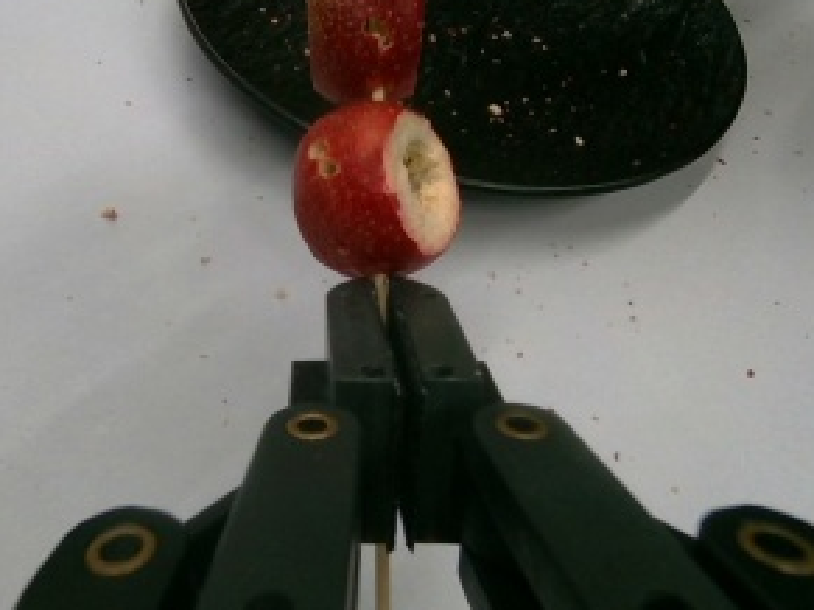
> The small red cored fruit located at x=373, y=174 or the round black textured plate: which one is farther away from the camera? Reply in plain English.
I think the round black textured plate.
> open gripper how much for the small red cored fruit located at x=373, y=174? Reply in plain English.
Probably around 2.4 cm.
